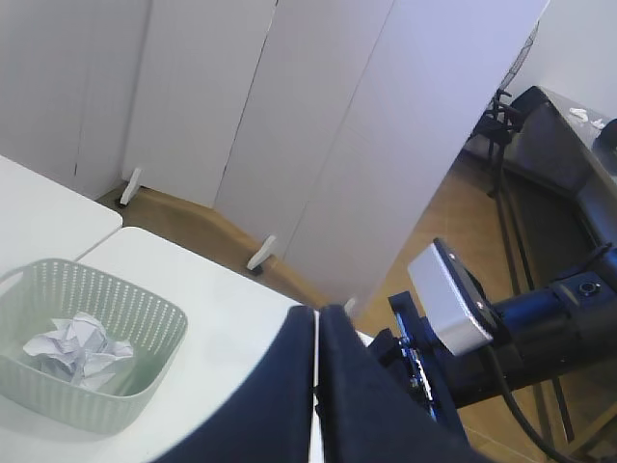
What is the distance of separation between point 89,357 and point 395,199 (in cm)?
137.9

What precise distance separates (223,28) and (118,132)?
0.61 meters

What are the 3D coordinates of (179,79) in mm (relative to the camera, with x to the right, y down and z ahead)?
(-515, -544, 1898)

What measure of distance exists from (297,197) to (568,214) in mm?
3213

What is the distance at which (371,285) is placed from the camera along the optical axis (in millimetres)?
1942

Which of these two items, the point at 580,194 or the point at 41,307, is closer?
the point at 41,307

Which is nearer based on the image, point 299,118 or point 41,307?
point 41,307

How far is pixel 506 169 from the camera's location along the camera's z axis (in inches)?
194.97

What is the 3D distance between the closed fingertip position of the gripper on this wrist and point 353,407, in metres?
0.05

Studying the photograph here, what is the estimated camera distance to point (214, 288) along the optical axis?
0.79m

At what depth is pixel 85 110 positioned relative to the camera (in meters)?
1.68

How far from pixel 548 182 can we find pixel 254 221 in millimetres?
3456

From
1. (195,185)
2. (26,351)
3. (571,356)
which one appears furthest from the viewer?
(195,185)

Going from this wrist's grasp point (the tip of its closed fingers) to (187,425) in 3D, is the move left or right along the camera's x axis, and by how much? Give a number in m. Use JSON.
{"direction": "left", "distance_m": 0.148}

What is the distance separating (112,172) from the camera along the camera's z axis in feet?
6.80

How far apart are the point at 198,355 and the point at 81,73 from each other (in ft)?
4.14

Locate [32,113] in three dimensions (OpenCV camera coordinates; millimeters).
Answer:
(-822, -306, 1423)

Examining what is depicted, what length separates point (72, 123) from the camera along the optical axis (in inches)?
64.80

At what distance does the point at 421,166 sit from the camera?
1.68 metres

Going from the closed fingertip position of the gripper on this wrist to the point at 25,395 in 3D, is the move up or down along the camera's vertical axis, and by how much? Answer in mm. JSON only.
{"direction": "down", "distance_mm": 155}

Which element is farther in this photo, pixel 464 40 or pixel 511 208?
pixel 511 208

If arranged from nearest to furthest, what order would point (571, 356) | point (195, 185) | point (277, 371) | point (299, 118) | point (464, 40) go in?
1. point (277, 371)
2. point (571, 356)
3. point (464, 40)
4. point (299, 118)
5. point (195, 185)

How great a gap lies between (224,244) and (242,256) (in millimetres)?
102

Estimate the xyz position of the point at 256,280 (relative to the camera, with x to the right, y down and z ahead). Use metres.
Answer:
(-0.221, 0.271, 2.010)

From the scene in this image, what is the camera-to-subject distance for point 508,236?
12.371 feet

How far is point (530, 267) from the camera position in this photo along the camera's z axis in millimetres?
3266

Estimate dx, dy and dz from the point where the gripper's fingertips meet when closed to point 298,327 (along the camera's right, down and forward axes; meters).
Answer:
(-0.005, -0.007, -0.017)
